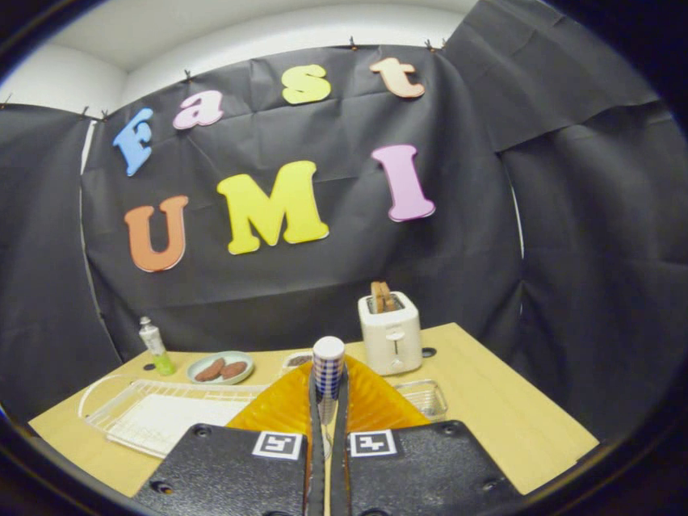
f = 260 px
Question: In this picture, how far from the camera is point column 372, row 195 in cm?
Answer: About 84.5 cm from the camera.

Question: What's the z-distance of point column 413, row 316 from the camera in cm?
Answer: Maybe 51.9 cm.

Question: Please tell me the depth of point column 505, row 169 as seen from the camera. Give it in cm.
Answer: 81.8 cm from the camera.

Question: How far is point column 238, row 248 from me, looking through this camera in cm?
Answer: Point column 238, row 248 sits about 83.0 cm away.

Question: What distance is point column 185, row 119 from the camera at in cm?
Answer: It's roughly 77.5 cm from the lens.

